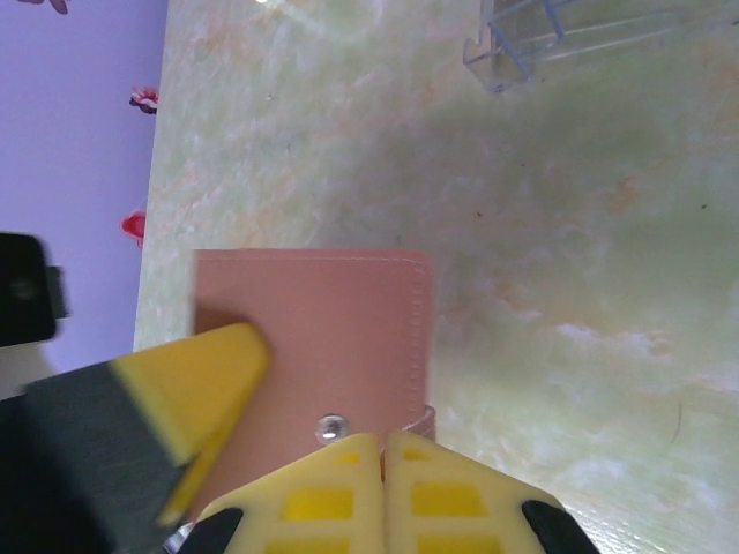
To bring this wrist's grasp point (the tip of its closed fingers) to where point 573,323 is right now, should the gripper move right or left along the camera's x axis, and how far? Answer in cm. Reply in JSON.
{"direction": "right", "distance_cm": 8.2}

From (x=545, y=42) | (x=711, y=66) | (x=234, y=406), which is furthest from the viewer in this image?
(x=545, y=42)

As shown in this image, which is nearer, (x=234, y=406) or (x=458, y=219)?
(x=234, y=406)

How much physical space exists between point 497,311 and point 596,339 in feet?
0.150

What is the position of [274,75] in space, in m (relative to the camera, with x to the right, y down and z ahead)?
(-0.081, -0.165, 0.366)

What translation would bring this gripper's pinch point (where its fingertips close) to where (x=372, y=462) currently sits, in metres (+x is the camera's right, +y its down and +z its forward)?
(-0.002, -0.005, -0.016)

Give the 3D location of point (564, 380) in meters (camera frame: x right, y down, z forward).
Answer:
(0.080, 0.043, 0.187)

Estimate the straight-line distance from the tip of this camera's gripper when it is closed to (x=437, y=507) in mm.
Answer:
24

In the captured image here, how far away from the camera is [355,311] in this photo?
12.9cm

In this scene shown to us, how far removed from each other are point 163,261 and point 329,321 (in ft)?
1.444

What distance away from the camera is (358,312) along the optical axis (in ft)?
0.424

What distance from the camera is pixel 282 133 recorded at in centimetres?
35.2

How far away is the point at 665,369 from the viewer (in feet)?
0.531

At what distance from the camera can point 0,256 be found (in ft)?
0.510

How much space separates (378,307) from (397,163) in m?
0.155

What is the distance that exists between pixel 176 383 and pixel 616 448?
0.524 ft

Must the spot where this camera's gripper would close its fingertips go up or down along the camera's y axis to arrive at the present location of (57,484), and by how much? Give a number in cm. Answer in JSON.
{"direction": "down", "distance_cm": 1.8}

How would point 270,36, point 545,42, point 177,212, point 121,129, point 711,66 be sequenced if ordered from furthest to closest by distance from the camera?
point 121,129, point 177,212, point 270,36, point 545,42, point 711,66

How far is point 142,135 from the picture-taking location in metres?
0.622

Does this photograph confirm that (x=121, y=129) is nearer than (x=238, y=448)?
No

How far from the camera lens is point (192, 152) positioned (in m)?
0.471

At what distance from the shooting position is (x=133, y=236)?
0.622 metres

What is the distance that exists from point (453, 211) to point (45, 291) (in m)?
0.181

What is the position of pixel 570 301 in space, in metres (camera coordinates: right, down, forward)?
(0.083, 0.010, 0.188)

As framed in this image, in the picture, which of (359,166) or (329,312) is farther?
(359,166)

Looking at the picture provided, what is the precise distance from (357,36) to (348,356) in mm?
247

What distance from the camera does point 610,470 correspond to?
0.565ft
